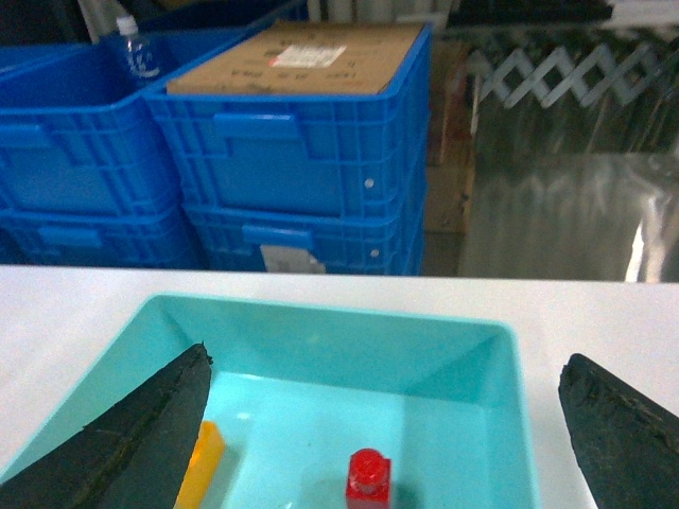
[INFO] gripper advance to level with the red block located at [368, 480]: 3.7 inches
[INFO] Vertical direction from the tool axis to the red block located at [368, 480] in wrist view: down
